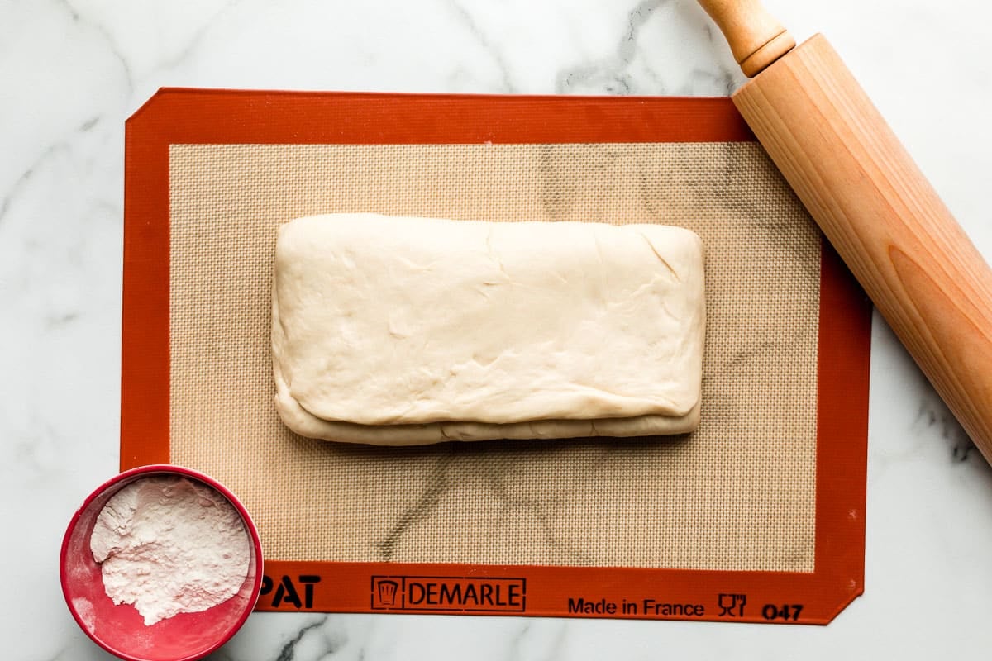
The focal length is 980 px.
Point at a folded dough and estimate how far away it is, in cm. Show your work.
Pixel: (486, 330)
Opposite edges: (274, 327), (700, 330)
Size in the image = sqrt((700 - 274)^2 + (330 - 327)^2) = 426 px
Actual size ≈ 22.9 cm
Distance from the camera = focal length * actual size / size in the image = 980 * 22.9 / 426 = 52.7 cm
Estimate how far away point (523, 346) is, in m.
0.526
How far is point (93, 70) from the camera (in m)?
0.559
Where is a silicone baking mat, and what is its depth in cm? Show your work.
Pixel: (502, 493)
Opposite edges: (127, 244), (859, 470)
Size in the image = sqrt((859 - 127)^2 + (470 - 244)^2) = 766 px
Actual size ≈ 43.9 cm
Distance from the camera = focal length * actual size / size in the image = 980 * 43.9 / 766 = 56.2 cm
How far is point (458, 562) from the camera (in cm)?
56.3
